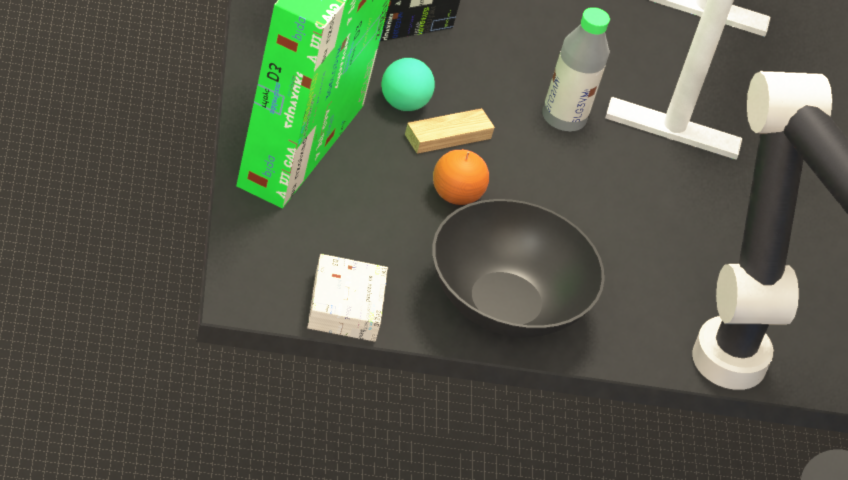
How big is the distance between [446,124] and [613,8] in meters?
0.347

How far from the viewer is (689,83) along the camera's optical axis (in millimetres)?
3044

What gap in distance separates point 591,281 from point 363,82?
0.358 meters

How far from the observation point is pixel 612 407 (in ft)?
12.680

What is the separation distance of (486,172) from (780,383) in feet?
1.296

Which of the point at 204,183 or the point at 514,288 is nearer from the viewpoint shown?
the point at 514,288

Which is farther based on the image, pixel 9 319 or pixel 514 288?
pixel 9 319

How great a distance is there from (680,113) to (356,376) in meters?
0.898

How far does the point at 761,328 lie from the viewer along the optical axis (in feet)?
9.187

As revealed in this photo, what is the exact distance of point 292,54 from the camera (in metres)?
2.755

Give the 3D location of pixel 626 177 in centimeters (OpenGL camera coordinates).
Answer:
(23.1, 7.1, -304.4)

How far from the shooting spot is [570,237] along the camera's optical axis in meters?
2.886

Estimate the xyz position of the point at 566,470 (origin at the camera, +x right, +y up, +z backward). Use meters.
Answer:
(0.201, -0.325, -3.763)

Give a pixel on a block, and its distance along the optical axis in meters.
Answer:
(449, 130), 3.013 meters

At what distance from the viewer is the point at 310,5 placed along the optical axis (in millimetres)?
2733

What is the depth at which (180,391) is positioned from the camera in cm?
372.3

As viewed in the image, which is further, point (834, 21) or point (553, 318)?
point (834, 21)

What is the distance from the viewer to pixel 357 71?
2937 millimetres
